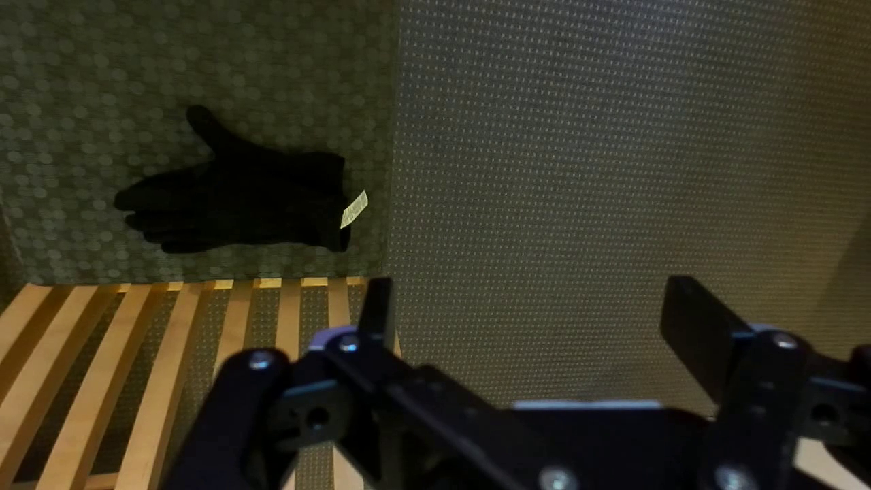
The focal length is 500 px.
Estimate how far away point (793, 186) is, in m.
1.707
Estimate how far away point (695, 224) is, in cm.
168.9
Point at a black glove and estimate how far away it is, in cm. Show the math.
Position in the image: (261, 196)
Opposite edges: (142, 180), (341, 178)
Apparent span = sqrt((341 - 142)^2 + (180 - 178)^2) = 199 px
Actual span ≈ 22.3 cm
Depth = focal length * actual span / apparent span = 500 * 22.3 / 199 = 56.0 cm
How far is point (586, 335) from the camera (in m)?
1.813
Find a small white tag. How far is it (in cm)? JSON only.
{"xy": [352, 211], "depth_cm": 62.9}
